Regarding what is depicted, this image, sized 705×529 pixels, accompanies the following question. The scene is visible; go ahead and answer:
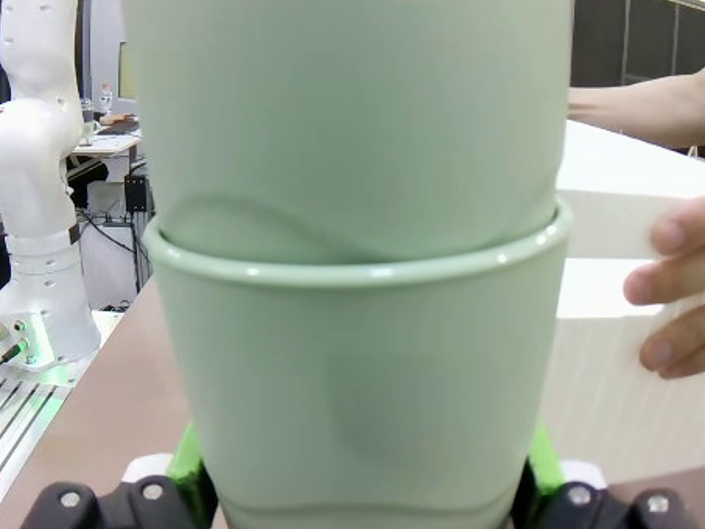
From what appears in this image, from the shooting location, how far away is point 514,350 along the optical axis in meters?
0.085

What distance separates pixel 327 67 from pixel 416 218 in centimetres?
2.3

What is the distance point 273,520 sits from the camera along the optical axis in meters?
0.095

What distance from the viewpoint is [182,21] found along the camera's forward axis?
0.067 m

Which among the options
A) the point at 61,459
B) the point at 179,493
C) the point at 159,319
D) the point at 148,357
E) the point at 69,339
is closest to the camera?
the point at 179,493

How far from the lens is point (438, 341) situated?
7.8cm

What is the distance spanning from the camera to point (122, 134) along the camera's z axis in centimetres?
250.9

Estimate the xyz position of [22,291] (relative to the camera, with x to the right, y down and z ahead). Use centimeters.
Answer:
(-49.1, 4.4, 73.2)

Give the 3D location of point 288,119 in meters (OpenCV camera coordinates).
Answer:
(-0.008, -0.018, 0.068)

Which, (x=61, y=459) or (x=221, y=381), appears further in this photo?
(x=61, y=459)

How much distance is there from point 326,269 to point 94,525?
0.067 metres

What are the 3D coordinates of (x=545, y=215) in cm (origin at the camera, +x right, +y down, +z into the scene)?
(3.0, -0.7, 8.4)

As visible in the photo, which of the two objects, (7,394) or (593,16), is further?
(593,16)

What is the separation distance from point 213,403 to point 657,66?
6.473m

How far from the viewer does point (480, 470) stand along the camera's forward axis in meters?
0.093

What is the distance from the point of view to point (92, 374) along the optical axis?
0.537 meters

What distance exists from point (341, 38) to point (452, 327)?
0.136 ft

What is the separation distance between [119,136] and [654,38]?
17.782ft

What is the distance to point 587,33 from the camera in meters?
5.167

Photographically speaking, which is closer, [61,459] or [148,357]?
[61,459]

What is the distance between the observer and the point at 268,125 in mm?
69

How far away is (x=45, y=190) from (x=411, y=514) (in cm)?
74.7

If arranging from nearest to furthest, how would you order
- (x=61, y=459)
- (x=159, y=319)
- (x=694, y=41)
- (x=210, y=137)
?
(x=210, y=137) < (x=61, y=459) < (x=159, y=319) < (x=694, y=41)
